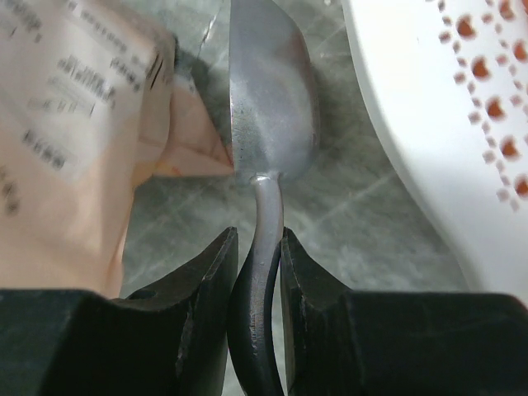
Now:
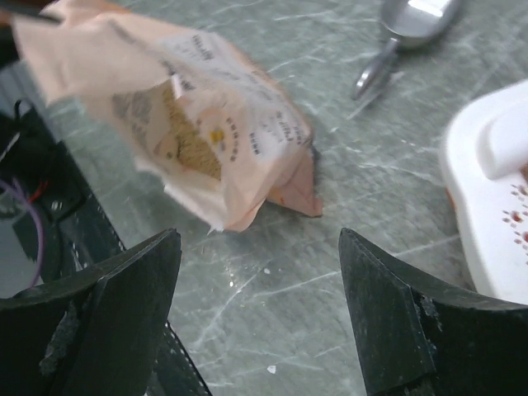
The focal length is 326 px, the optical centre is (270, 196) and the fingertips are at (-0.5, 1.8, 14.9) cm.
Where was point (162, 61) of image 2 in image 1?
out of view
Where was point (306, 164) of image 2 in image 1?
[185, 103]
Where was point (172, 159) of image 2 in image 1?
out of view
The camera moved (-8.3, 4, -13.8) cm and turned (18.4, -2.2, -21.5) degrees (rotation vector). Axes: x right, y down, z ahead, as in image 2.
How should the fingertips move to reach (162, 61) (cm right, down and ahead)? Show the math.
Same point in image 1: out of view, so can't triangulate
Depth by eye ≈ 21.7 cm
Right of the camera ≈ -7.3 cm
Down from the camera ≈ -9.1 cm
From the fingertips = (right, down, depth) − fingertips = (-7.3, -9.1, 21.7) − (-0.5, 1.8, 14.9) = (-6.8, -10.9, 6.8) cm
Between the fingers? no
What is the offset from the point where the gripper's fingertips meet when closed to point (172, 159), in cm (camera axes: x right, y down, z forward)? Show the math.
Same point in image 1: out of view, so can't triangulate
Depth by eye ≈ 25.1 cm
Right of the camera = (x − centre x) × depth ÷ focal length = (172 − 270) × 25.1 ÷ 326 = -7.5 cm
Down from the camera = (y − centre y) × depth ÷ focal length = (159 − 196) × 25.1 ÷ 326 = -2.8 cm
From the fingertips = (right, down, depth) − fingertips = (-7.5, -2.8, 25.1) − (-0.5, 1.8, 14.9) = (-7.0, -4.6, 10.2) cm
Between the fingers? no
